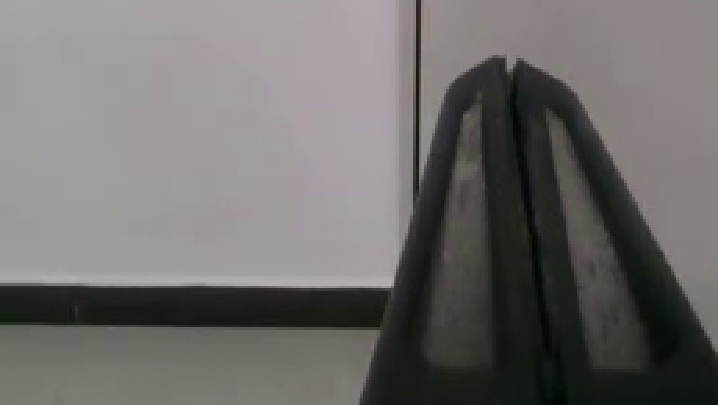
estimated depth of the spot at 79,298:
1.179 meters
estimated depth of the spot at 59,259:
1.145 meters
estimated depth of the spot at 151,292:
1.170 meters
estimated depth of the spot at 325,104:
0.953 meters
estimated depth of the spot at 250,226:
1.093 meters
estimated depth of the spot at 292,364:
1.168 meters
